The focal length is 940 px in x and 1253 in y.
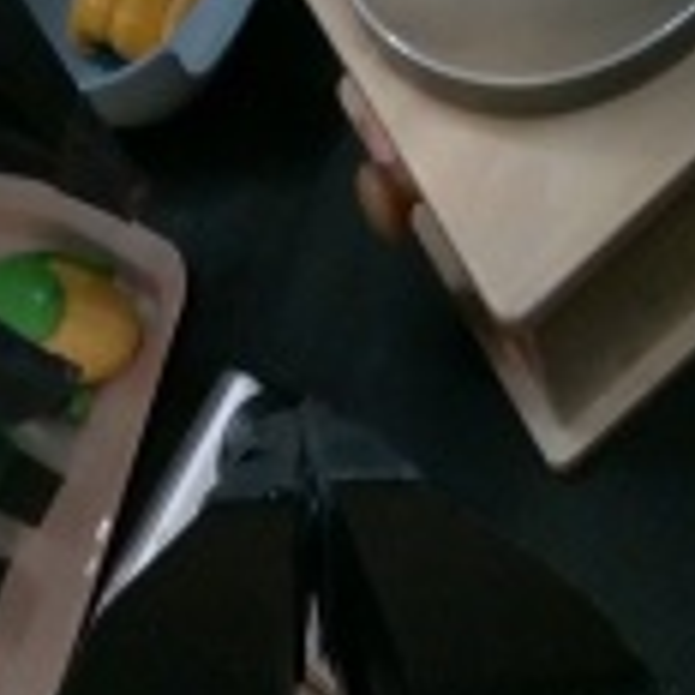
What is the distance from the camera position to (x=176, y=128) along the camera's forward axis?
0.41 metres

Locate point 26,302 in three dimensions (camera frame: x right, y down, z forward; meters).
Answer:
(-0.126, -0.013, 0.361)

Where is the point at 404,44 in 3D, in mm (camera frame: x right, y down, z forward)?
(14, -57, 239)

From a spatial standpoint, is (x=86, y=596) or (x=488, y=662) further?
(x=86, y=596)

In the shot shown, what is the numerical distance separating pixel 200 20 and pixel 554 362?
0.560 ft

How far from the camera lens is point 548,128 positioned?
0.23 m

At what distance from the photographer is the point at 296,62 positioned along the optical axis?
0.41 metres

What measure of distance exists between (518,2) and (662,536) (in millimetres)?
154

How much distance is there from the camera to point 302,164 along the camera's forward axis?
39.1 cm

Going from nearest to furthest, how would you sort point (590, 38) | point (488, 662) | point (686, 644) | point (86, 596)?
point (488, 662) < point (590, 38) < point (686, 644) < point (86, 596)

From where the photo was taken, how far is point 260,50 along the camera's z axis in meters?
0.41

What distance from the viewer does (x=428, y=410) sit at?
0.34m

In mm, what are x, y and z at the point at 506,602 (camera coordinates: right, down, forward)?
(15, 18, 90)

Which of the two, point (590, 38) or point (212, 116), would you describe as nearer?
point (590, 38)

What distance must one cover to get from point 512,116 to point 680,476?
0.12 metres

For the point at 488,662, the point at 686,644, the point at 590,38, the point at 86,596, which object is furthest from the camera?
the point at 86,596

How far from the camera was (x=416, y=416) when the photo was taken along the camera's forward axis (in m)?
0.35

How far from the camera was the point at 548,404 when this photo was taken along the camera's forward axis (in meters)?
0.30

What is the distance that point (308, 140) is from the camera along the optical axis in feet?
1.29

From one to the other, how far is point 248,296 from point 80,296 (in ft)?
0.22

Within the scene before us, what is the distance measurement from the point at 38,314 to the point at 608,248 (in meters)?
0.22

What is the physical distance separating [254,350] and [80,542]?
9.1 cm

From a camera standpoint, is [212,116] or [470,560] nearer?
[470,560]
